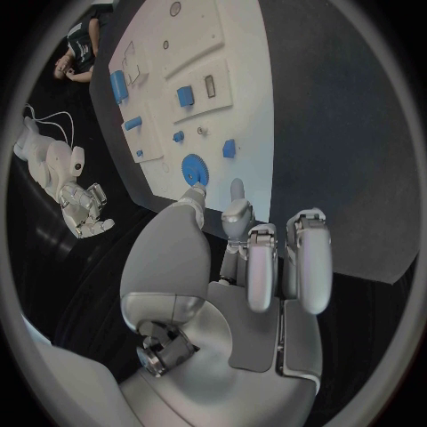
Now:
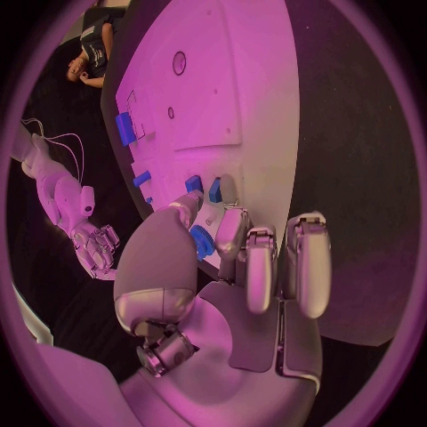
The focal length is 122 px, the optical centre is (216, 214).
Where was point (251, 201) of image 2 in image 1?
[239, 89]
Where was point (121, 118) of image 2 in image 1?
[115, 76]
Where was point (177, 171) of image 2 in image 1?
[168, 97]
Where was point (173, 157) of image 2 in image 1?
[165, 85]
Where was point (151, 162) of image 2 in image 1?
[143, 106]
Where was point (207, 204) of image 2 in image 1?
[198, 114]
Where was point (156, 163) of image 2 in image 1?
[147, 104]
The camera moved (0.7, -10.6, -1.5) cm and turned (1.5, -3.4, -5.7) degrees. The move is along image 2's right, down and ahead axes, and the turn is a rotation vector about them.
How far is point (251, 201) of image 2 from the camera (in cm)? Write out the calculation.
Same point in image 1: (239, 89)
Lens distortion: too large to triangulate
Estimated depth ~ 13.6 cm
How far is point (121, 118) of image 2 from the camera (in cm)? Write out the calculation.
Same point in image 1: (115, 76)
Lens distortion: too large to triangulate
Estimated depth ~ 17.6 cm
